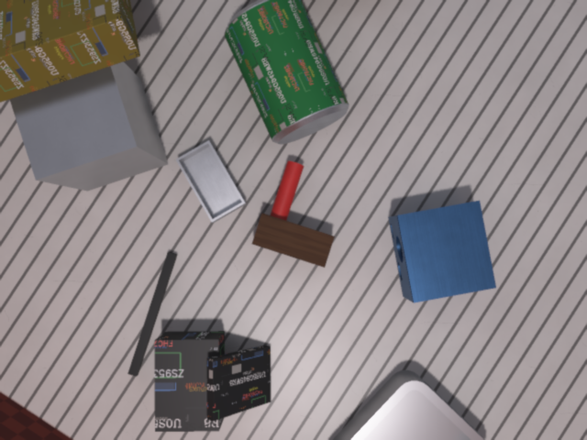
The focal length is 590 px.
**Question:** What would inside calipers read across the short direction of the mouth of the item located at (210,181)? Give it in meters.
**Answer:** 0.03 m

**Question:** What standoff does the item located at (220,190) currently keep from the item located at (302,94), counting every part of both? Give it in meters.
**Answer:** 0.05 m

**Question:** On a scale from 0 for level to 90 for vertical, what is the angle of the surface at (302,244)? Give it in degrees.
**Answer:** 0°

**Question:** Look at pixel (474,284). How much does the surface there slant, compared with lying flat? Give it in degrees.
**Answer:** 0°

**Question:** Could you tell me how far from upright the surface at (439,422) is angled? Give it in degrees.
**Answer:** 90°

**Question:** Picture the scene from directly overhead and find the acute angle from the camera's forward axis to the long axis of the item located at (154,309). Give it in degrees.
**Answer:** 20°

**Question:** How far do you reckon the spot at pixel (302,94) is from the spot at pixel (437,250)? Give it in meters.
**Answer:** 0.17 m

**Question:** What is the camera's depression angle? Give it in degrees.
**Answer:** 89°

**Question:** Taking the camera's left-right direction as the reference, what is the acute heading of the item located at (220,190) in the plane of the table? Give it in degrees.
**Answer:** 60°

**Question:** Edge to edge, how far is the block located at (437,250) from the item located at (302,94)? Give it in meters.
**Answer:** 0.10 m

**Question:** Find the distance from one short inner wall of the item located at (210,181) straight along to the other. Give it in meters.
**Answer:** 0.06 m

